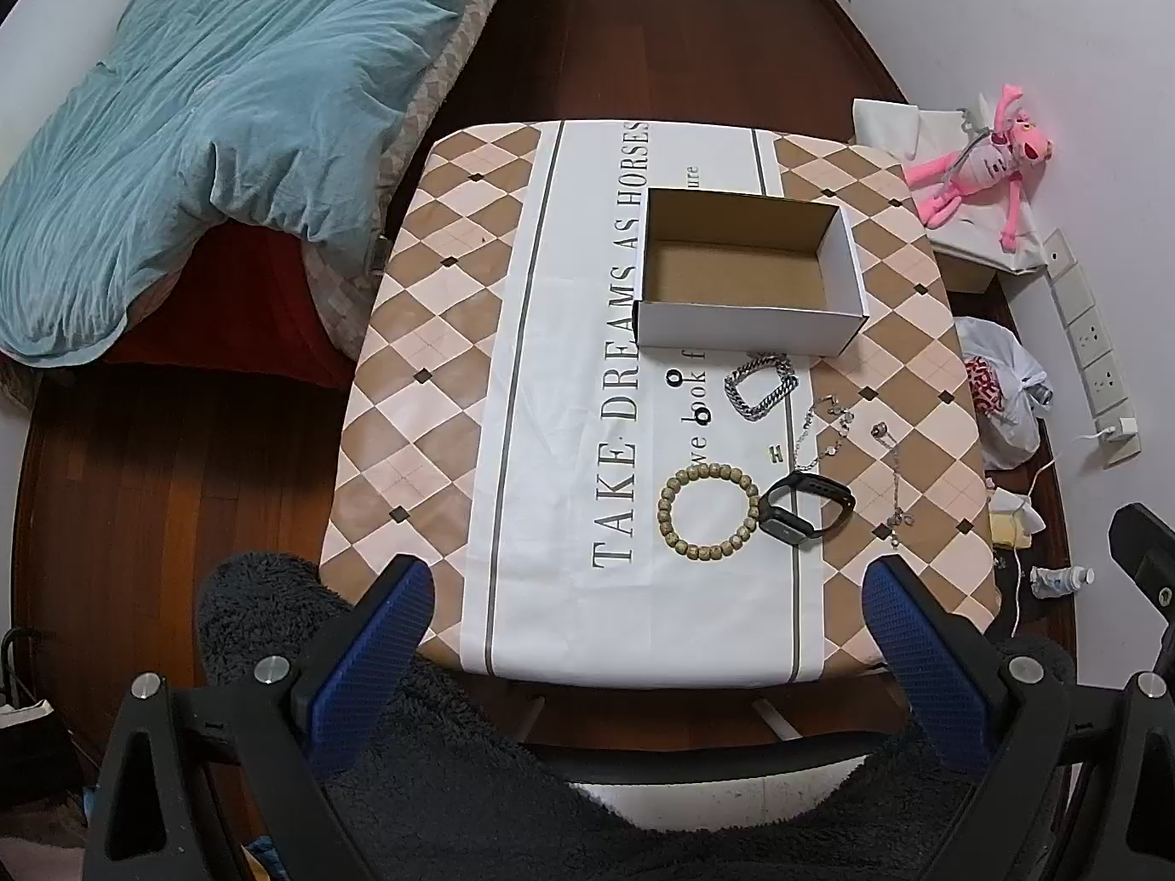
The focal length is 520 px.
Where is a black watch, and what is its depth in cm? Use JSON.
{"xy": [785, 525], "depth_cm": 35.1}
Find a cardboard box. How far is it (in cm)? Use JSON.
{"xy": [733, 271], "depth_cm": 46.0}
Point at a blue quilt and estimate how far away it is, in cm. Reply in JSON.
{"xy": [260, 76], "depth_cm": 36.7}
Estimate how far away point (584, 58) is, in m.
1.290
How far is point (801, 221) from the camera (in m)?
0.435
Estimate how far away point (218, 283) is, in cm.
49.3
